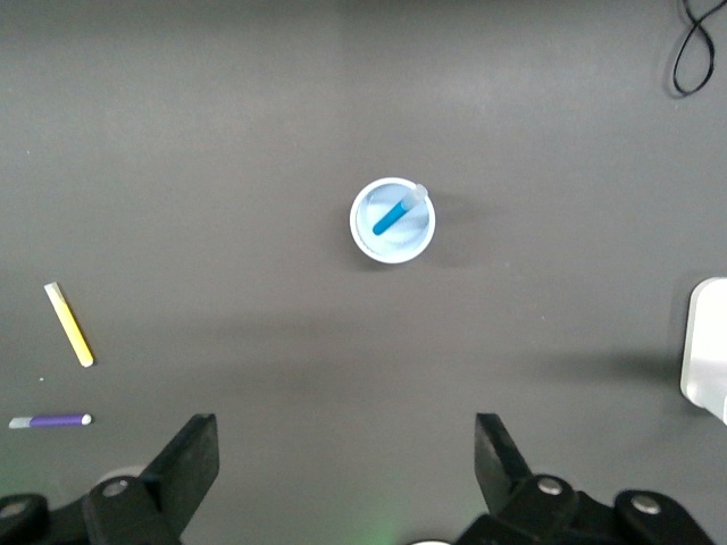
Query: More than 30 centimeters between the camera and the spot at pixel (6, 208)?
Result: yes
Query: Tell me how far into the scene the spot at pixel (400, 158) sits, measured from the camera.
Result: ~55.0 centimeters
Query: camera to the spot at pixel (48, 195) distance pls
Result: ~60.9 centimeters
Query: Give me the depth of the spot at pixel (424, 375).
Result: ~60.7 centimeters
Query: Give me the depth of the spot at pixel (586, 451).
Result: ~60.4 centimeters
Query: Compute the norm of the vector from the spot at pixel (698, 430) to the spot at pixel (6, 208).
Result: ~100.4 centimeters
